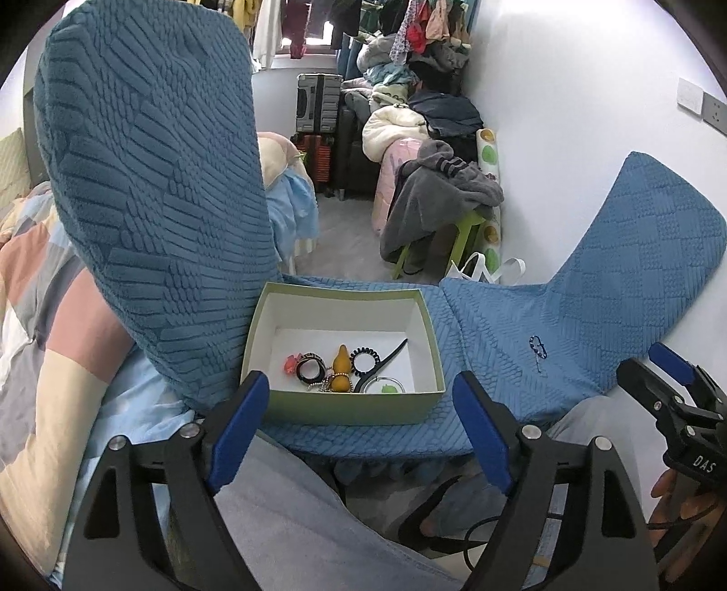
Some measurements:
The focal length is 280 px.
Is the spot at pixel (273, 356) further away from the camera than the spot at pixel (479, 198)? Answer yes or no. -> No
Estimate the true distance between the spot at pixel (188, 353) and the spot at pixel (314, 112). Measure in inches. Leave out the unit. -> 65.2
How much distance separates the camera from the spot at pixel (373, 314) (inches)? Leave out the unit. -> 17.9
